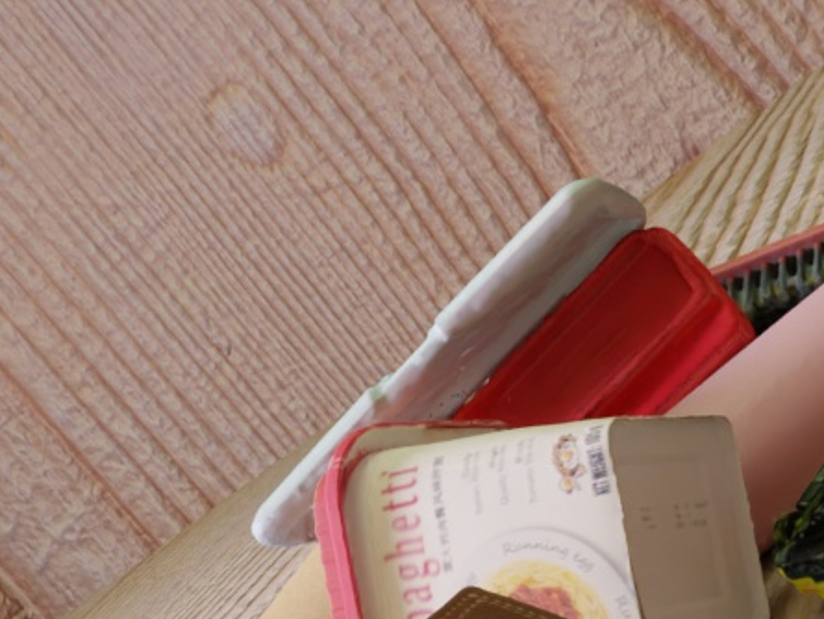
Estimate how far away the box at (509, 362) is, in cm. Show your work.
Endpoints: (261, 545), (620, 188)
Real span ≈ 20.2 cm
Span in the image = √((620 - 261)² + (545 - 188)²) = 506 px
Focal length ≈ 1700 px
Distance from the camera = focal length · real span / span in the image = 1700 · 20.2 / 506 = 67.9 cm
